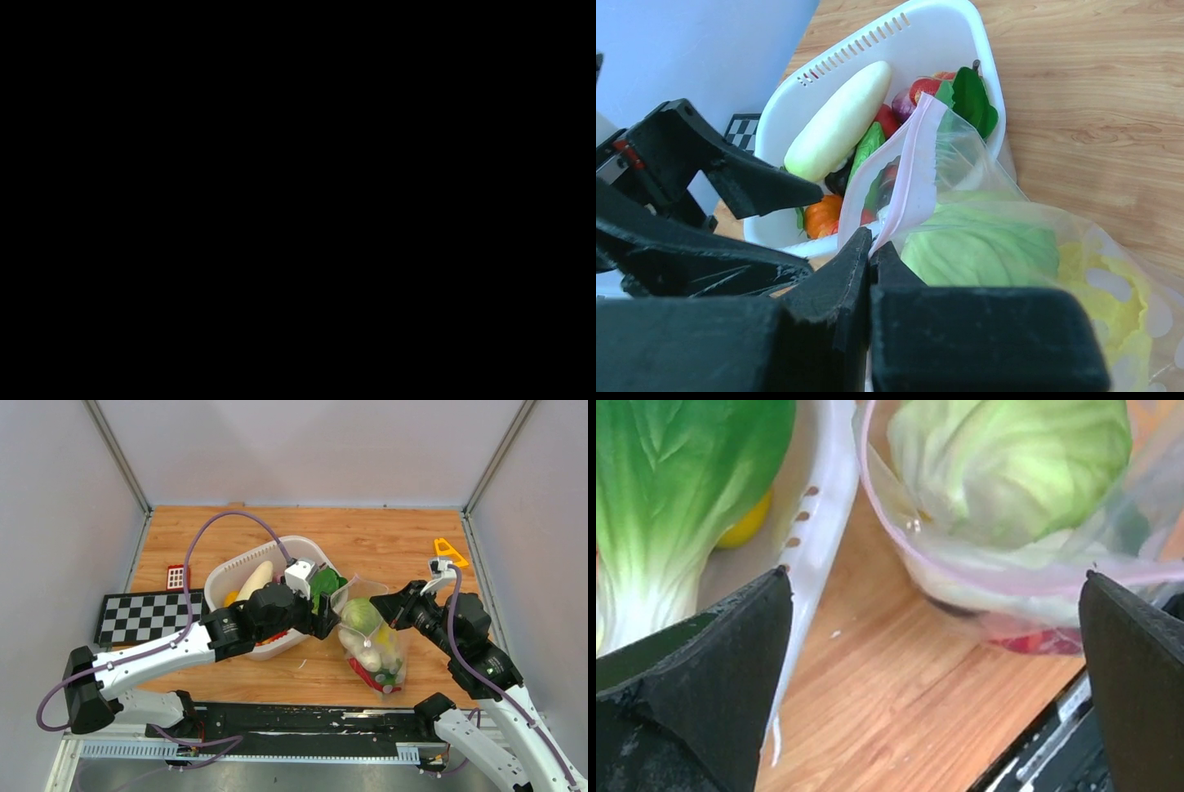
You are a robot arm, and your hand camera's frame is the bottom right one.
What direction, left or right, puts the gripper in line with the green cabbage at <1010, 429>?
The green cabbage at <1010, 429>? right.
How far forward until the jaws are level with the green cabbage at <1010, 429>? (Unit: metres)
Still 0.069 metres.
